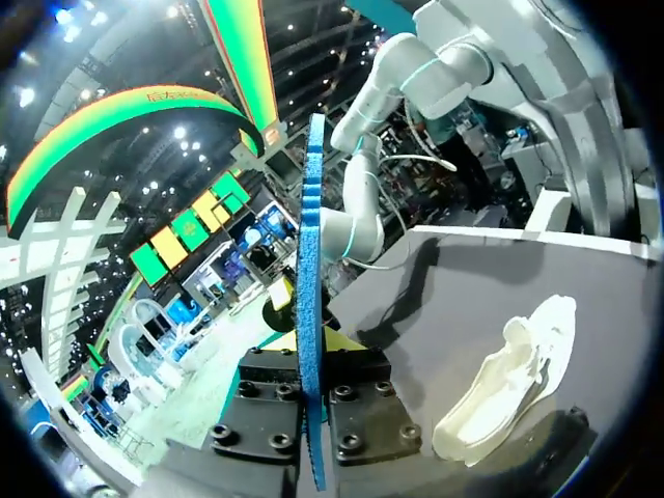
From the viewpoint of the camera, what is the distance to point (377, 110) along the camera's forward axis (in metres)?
0.458

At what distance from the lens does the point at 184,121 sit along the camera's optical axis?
148.82 inches

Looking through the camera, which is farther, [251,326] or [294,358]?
[251,326]

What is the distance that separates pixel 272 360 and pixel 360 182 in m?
0.512

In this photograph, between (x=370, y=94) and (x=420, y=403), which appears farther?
(x=370, y=94)

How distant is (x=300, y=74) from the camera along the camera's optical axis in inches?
193.49

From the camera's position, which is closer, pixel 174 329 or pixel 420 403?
pixel 420 403

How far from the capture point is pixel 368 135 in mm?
574

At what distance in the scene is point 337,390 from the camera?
2.61 inches

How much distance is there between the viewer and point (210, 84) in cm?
366.4

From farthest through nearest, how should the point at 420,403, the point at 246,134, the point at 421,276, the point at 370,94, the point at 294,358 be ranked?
the point at 246,134 > the point at 421,276 > the point at 370,94 > the point at 420,403 > the point at 294,358

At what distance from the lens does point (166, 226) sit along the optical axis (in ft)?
19.808

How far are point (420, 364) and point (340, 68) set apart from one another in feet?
26.294

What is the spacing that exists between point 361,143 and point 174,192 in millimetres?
7154

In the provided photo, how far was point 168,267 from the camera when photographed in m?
5.962

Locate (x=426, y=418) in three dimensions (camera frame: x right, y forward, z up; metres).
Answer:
(0.176, 0.262, -0.293)

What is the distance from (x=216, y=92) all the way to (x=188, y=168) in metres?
2.403

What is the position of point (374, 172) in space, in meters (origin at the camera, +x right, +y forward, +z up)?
(0.132, 0.555, 0.203)

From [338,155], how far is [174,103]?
3.710m

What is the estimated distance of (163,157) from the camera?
13.771 ft

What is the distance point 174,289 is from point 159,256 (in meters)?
1.248

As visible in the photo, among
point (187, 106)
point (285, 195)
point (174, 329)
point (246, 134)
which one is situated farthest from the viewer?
point (246, 134)

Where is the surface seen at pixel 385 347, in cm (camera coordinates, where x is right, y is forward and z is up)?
(15.6, 51.0, -25.4)
